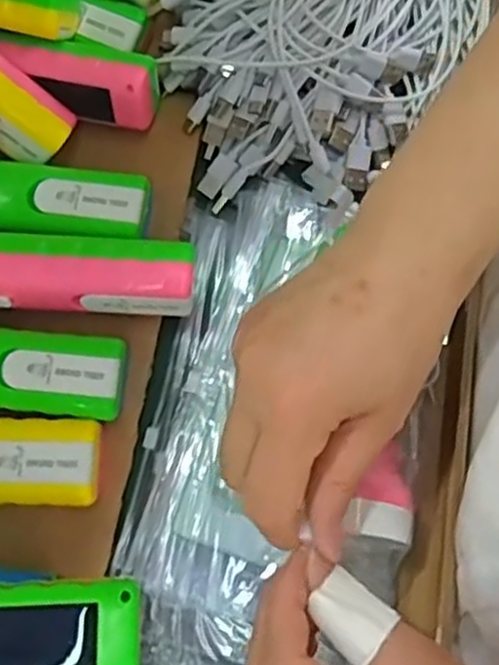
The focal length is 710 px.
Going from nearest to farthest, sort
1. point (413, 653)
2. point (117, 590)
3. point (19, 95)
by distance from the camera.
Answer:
point (413, 653) < point (117, 590) < point (19, 95)

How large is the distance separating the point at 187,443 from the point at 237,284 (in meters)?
0.093

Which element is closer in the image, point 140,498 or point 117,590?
point 117,590

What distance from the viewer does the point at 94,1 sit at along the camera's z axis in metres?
0.400

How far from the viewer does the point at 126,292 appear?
14.49 inches

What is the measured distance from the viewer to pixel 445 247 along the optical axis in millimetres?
274

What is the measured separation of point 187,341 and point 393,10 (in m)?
0.240

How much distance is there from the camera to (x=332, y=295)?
0.276 metres

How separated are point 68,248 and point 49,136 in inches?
2.88

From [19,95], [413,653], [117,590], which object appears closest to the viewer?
[413,653]

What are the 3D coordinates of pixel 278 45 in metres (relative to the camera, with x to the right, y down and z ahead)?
(0.017, -0.165, 0.387)

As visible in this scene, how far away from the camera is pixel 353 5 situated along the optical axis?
407 millimetres

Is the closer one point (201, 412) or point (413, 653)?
point (413, 653)

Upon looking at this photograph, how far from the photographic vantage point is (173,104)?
16.53 inches

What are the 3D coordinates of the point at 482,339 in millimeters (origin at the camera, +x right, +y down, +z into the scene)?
(123, 3, 382)

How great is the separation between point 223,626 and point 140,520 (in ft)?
0.230

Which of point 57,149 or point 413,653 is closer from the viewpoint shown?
point 413,653

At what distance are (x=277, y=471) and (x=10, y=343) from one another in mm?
171

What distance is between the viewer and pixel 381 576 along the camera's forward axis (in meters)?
0.378

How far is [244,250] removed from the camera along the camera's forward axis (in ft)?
1.364

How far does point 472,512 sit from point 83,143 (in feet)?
0.948

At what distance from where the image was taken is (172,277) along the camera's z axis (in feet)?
1.197

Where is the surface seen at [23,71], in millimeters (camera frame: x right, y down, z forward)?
(-128, -148, 381)
